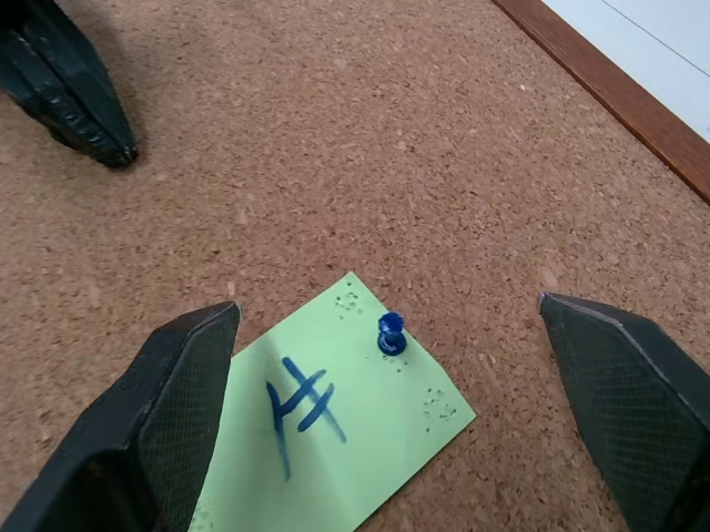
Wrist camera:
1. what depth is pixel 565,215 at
around 5.5 in
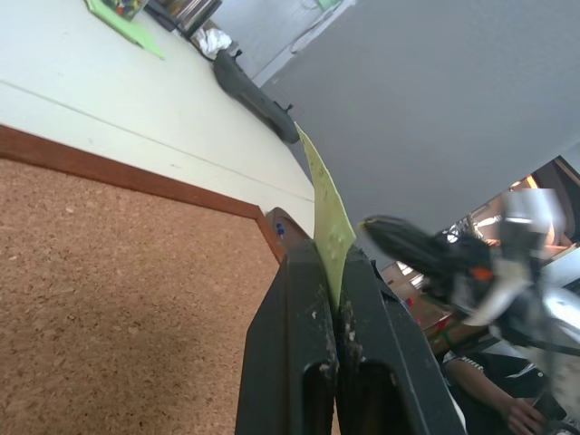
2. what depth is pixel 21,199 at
around 5.4 in
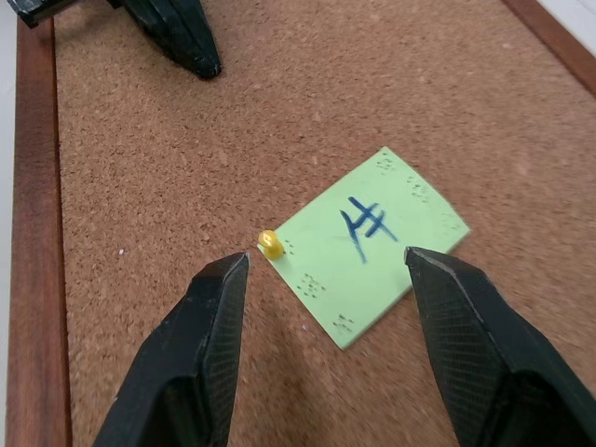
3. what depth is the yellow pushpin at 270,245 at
around 5.2 in
